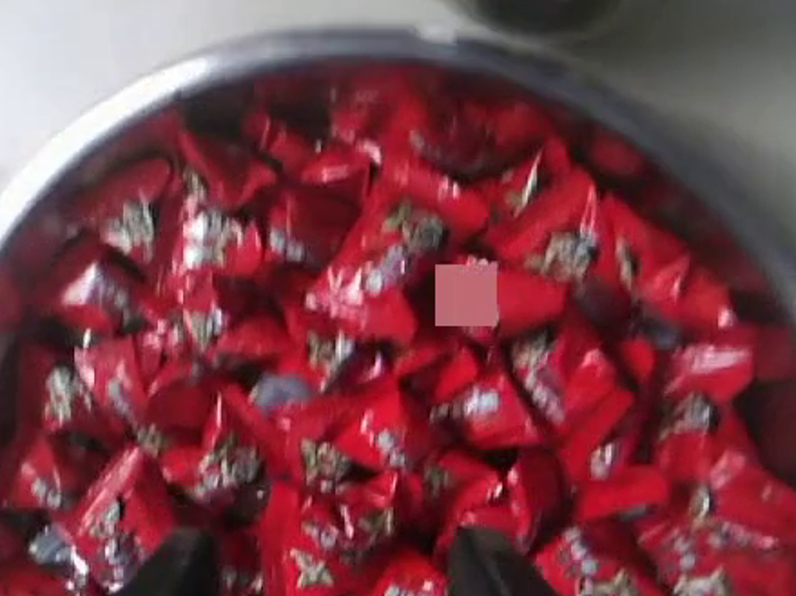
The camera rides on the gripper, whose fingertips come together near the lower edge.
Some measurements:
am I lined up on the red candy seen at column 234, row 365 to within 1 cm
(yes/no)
no
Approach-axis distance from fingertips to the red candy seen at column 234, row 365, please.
roughly 12 cm
